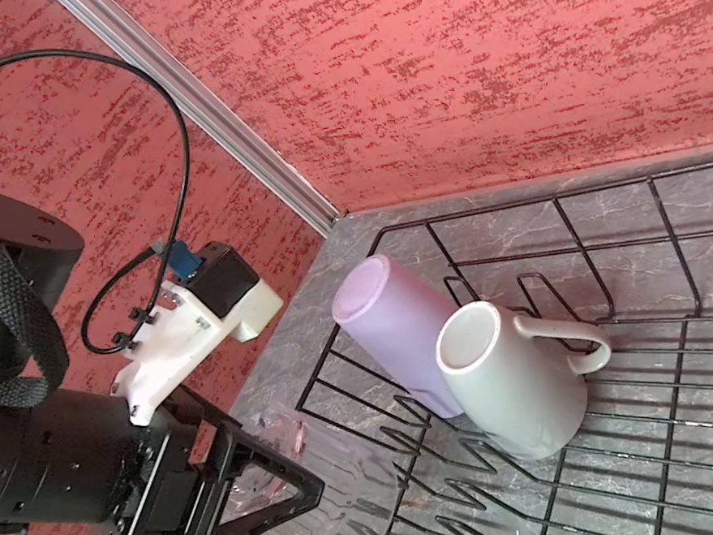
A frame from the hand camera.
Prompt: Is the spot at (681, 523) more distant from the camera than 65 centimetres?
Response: No

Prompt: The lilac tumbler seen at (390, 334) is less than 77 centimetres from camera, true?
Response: Yes

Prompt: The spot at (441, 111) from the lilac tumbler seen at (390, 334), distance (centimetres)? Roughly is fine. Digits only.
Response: 32

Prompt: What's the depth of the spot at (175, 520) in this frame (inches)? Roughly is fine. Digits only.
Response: 12

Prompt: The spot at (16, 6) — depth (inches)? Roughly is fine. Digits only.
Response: 30

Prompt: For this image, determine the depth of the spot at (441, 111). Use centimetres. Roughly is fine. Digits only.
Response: 64

